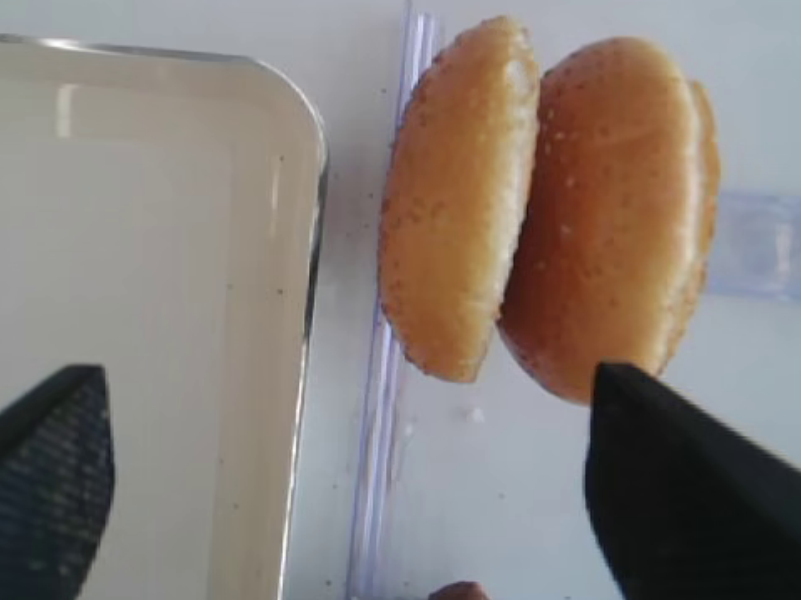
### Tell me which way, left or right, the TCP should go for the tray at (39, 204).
left

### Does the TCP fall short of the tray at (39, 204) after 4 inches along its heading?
yes

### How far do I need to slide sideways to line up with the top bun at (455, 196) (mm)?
right by 23 millimetres

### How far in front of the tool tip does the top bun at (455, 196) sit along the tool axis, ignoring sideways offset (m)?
roughly 0.058 metres

